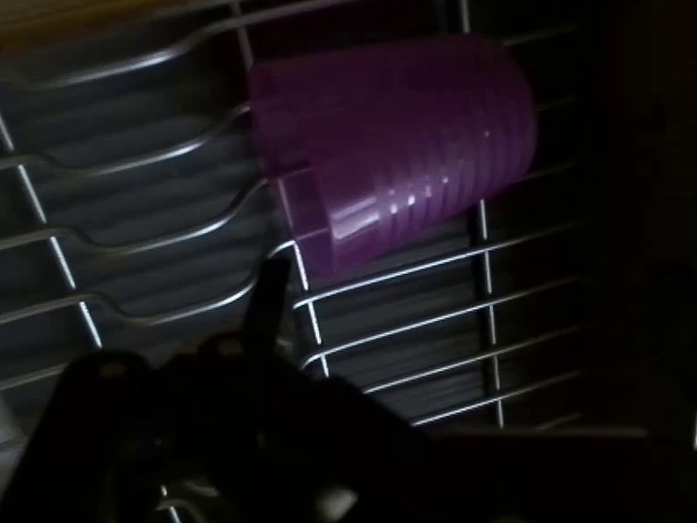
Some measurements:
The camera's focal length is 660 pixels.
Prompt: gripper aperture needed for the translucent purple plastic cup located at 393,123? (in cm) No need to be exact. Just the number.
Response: 6

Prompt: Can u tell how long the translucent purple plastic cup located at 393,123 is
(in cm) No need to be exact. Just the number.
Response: 11

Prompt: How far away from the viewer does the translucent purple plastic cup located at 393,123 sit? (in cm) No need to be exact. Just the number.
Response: 20

